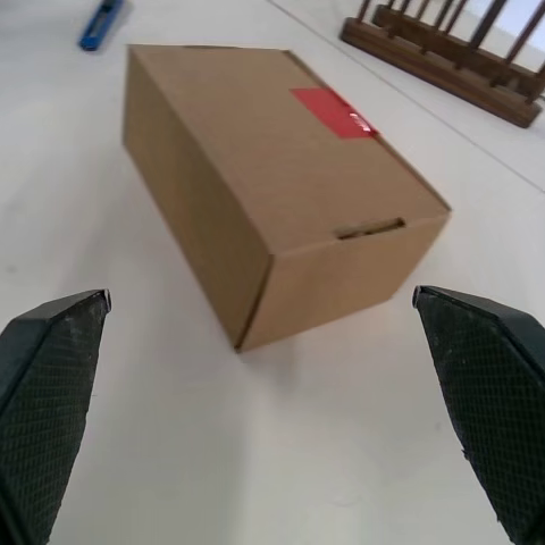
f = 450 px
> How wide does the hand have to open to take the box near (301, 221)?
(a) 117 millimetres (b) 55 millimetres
a
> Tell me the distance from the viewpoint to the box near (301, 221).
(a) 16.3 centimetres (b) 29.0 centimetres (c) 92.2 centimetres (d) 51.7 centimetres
a
